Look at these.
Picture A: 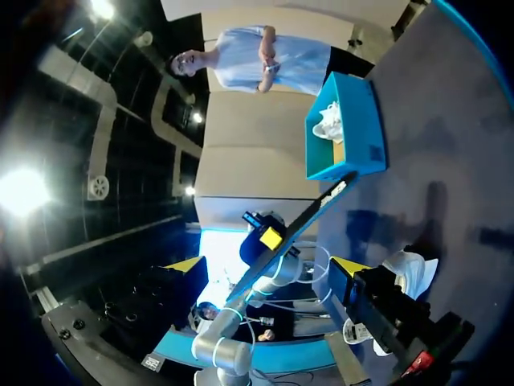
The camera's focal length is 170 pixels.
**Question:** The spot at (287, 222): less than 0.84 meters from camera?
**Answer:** No.

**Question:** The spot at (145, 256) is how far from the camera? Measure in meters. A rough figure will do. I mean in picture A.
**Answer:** ~3.0 meters.

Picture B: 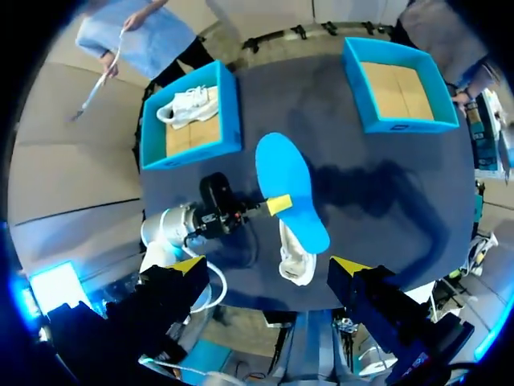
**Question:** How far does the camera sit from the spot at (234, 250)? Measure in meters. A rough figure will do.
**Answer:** ~0.6 meters.

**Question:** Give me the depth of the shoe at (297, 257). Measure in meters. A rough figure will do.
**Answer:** ~0.5 meters.

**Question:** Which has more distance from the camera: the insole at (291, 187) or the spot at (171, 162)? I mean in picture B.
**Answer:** The spot at (171, 162).

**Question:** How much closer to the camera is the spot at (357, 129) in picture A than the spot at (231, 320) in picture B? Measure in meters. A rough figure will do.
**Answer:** 1.2 meters.

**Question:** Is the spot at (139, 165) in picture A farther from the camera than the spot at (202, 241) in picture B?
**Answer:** Yes.

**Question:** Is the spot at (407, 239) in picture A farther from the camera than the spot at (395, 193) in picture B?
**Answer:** No.

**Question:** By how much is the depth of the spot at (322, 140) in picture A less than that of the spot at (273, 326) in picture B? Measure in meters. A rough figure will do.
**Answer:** 0.4 meters.

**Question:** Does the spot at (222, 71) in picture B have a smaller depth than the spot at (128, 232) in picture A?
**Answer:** Yes.

